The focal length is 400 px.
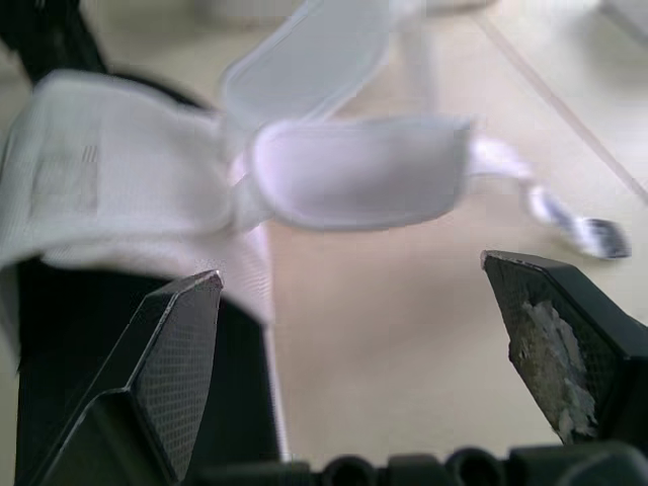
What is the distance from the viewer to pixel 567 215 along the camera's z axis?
0.20 meters

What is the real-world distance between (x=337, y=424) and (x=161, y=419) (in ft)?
0.31

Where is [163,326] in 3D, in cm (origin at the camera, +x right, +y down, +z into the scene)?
(-2.8, 1.5, 7.0)

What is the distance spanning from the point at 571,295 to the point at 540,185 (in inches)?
6.12

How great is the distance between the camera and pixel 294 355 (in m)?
0.15

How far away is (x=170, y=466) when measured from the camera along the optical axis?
6.6 centimetres

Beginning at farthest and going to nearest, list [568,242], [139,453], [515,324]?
1. [568,242]
2. [515,324]
3. [139,453]

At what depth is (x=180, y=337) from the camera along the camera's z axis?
0.07m

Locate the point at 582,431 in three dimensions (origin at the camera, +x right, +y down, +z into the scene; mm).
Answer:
(44, 32, 66)

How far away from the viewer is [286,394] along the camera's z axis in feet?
0.49

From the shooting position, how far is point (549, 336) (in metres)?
0.07

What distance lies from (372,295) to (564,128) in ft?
0.53

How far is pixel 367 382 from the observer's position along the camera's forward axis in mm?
152

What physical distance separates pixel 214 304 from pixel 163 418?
0.04 meters

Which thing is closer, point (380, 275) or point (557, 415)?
point (557, 415)

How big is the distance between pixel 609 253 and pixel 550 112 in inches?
3.61

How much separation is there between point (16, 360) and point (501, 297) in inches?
6.25

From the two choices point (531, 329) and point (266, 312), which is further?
point (266, 312)

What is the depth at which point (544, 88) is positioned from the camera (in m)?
0.24

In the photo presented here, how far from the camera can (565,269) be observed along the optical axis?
7.7 centimetres

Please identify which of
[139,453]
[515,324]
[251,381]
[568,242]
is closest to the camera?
[139,453]

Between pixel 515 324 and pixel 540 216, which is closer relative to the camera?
pixel 515 324

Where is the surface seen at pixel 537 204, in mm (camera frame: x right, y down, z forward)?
(108, -20, 199)
